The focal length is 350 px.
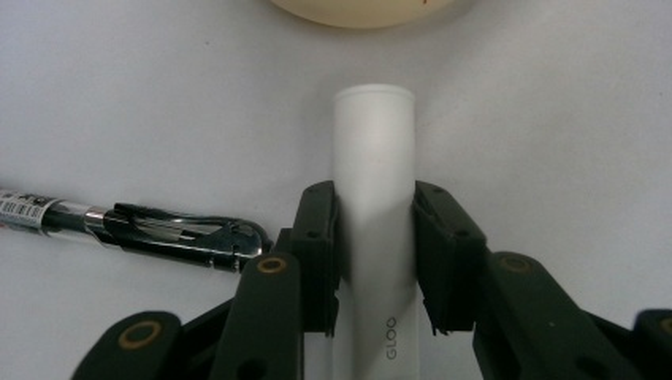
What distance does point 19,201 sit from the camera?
10.0 cm

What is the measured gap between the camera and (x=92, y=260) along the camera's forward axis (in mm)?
109

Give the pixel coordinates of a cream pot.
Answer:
[365, 13]

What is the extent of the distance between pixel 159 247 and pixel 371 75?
0.087 m

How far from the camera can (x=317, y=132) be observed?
0.378 ft

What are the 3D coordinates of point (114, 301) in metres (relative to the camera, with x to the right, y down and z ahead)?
(-0.070, 0.035, 0.107)

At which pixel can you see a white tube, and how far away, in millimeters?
(374, 149), 79 millimeters

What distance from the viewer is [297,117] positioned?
0.379ft

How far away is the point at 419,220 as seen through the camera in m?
0.082

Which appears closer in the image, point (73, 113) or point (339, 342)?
point (339, 342)

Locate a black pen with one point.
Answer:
(173, 231)

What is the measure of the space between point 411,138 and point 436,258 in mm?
31

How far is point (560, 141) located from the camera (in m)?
0.116

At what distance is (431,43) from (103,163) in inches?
4.64

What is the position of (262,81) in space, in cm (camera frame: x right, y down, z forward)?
(-2.5, -3.7, 11.6)

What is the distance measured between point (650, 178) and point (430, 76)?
0.082 m

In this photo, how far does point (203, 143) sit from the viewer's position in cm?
11.4

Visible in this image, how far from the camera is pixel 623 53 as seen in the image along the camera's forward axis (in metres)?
0.121

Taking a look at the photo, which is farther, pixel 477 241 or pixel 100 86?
pixel 100 86
